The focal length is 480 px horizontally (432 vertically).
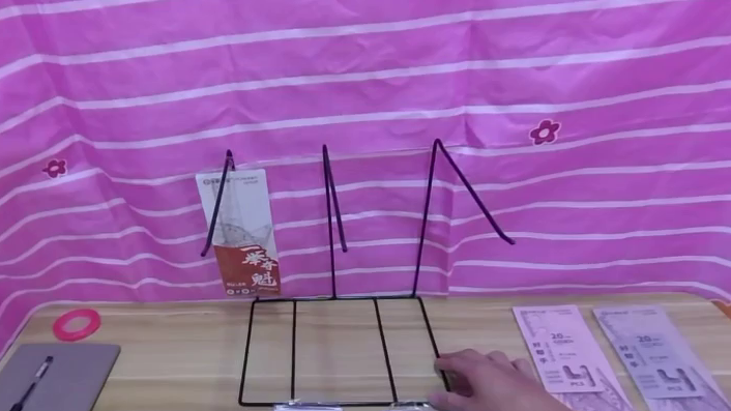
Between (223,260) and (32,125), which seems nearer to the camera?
(32,125)

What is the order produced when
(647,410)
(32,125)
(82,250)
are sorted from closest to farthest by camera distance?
(32,125)
(647,410)
(82,250)

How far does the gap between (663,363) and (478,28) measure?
1.604 feet

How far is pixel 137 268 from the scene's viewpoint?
0.66 m

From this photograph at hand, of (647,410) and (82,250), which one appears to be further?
(82,250)

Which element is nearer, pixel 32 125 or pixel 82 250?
pixel 32 125

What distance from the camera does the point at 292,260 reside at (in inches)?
26.62

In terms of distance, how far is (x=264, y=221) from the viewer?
0.58 m

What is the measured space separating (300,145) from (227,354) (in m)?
0.32

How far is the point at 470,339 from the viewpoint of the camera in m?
0.67

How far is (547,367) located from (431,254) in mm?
208

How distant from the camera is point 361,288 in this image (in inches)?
28.60

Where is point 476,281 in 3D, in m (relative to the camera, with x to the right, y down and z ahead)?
(0.160, 0.124, 0.736)

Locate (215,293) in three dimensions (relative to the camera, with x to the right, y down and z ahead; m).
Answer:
(-0.221, 0.142, 0.681)

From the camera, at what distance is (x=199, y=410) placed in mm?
523

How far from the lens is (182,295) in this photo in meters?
0.69

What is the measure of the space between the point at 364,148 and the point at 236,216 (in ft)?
0.58

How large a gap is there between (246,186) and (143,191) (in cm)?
13.1

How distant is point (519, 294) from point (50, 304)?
71.9 cm

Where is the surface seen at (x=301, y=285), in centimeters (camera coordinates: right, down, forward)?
(-9.4, 13.1, 70.4)

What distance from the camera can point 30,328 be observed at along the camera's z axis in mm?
625

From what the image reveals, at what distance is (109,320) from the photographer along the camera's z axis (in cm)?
66.0

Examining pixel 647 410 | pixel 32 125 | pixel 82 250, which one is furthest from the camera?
pixel 82 250
